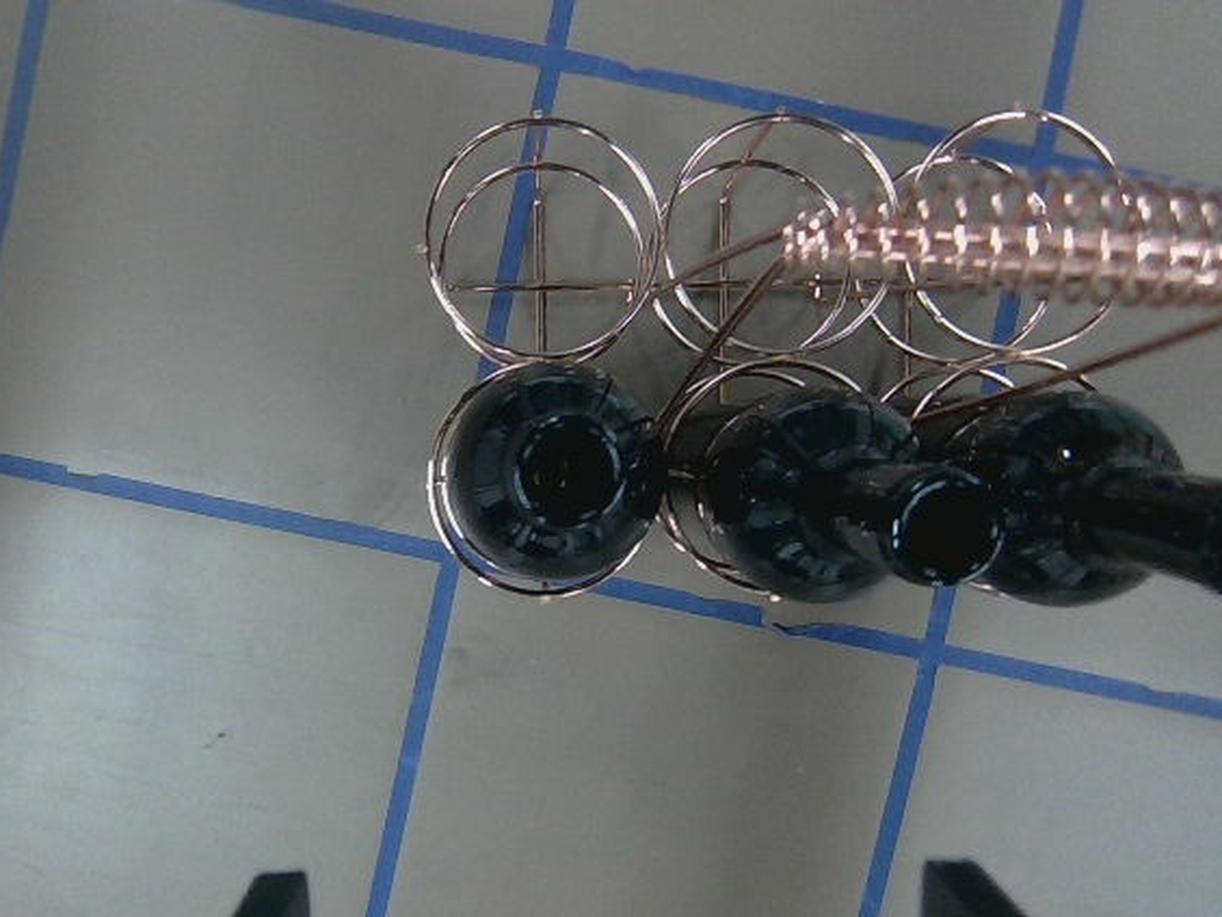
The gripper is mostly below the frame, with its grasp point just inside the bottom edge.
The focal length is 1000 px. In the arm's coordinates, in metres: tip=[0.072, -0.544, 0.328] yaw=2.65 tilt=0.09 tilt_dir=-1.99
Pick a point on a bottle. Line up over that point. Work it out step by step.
Bottle: at (1099, 496)
Where the gripper would land: (566, 635)
Gap right in the image: about 0.149 m
Gap up in the image: about 0.063 m
Image right, in the arm's axes = (cos(yaw), sin(yaw)) = (cos(2.65), sin(2.65)) = (-0.882, 0.472)
Image up, in the arm's axes = (-sin(yaw), cos(yaw)) = (-0.472, -0.882)
Move = gap right * image right + gap up * image up = 0.149 * (-0.882, 0.472) + 0.063 * (-0.472, -0.882) = (-0.161, 0.015) m
Target = tip + move = (0.072, -0.544) + (-0.161, 0.015) = (-0.089, -0.529) m
Distance to move = sqrt((-0.161)^2 + 0.015^2) = 0.162 m
Lined up to begin with (within 0.02 m)? 0.162 >= 0.02, so no
